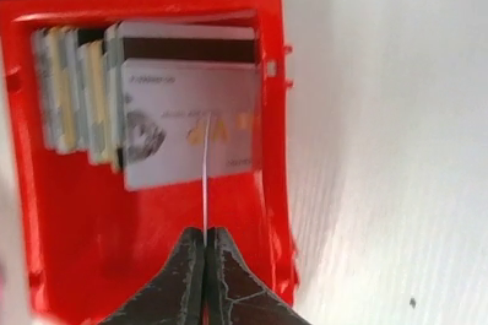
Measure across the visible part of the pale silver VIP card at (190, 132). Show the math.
True size ≈ 5.7 cm
Endpoints: (190, 61), (190, 180)
Size in pixels = 180 − 61 = 119 px
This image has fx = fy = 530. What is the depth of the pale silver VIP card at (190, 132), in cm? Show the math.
Distance = focal length × true size / size in pixels = 530 × 5.7 / 119 = 25.4 cm
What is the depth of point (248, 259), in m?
0.31
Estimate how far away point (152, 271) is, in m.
0.32
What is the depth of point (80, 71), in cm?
23.6
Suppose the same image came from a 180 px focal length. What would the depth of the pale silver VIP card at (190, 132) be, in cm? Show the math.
Distance = focal length × true size / size in pixels = 180 × 5.7 / 119 = 8.6 cm
